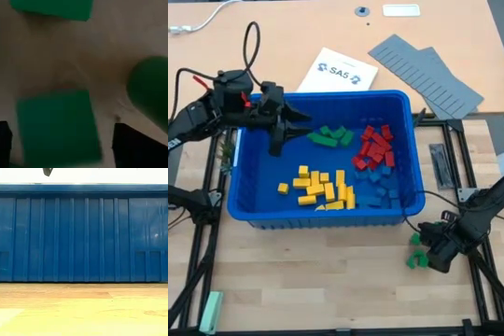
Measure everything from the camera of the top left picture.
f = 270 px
[request] Please report the distance between the lens and the green cube at [59, 130]. (Unit: inches)
[reply] 4.2 inches
[request] From the camera's point of view, is the spot at [128, 17] more than 2.7 inches away? Return a boolean.
[reply] True
[request] Could you estimate how far the spot at [18, 33] is from the camera, in inches?
[reply] 4.8 inches
[request] Distance of the spot at [45, 110] from the lens, in inches?
[reply] 4.2 inches
